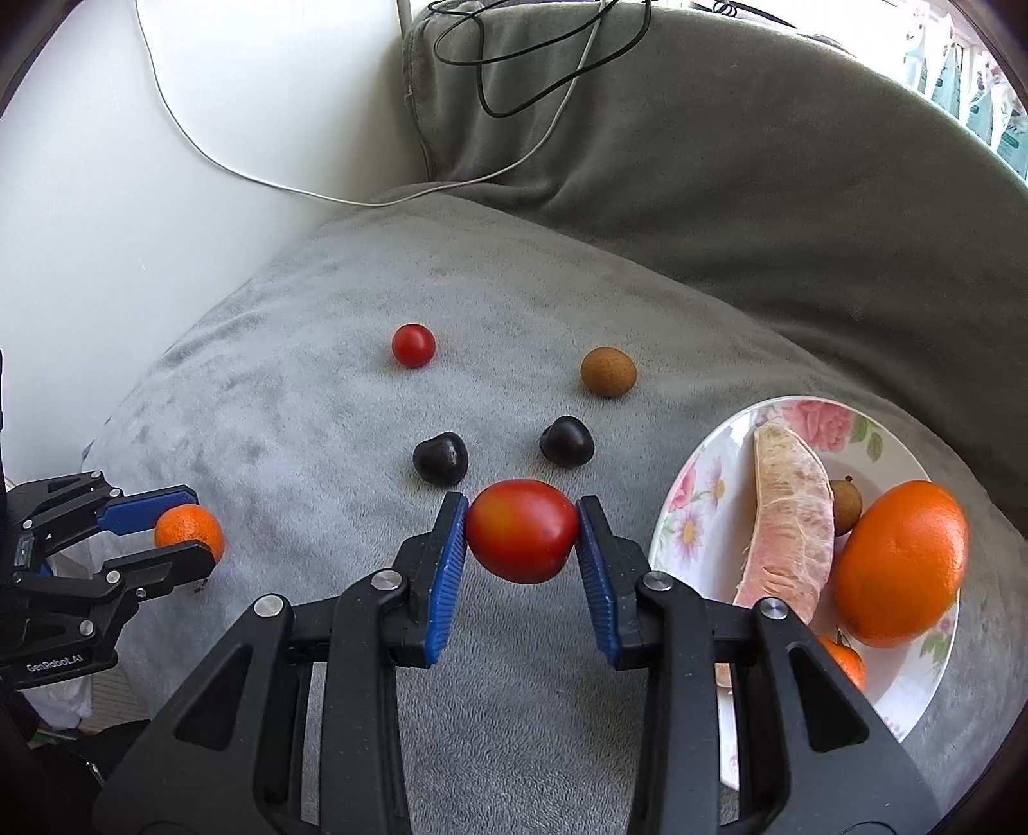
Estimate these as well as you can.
Query: To avoid crossing, the arm entering from the image's right edge should take which object, the small red cherry tomato near (413,345) or the round brown fruit near (609,371)?
A: the round brown fruit B: the small red cherry tomato
Result: A
Query: If this photo were mirrored horizontally, which would appear on the left, the round brown fruit near (609,371) or the small brown fruit near (845,508)?
A: the round brown fruit B: the small brown fruit
Result: B
Query: Is the peeled pomelo segment most distant from the left or right edge of the photo?
A: right B: left
Result: B
Query: With +z pointing forward from the camera, does the small red cherry tomato near (413,345) have the greater z coordinate compared with the peeled pomelo segment?
A: no B: yes
Result: B
Query: If the arm picks up the peeled pomelo segment and sets it down on the small red cherry tomato near (413,345), is its sideways motion in the image leftward?
A: yes B: no
Result: A
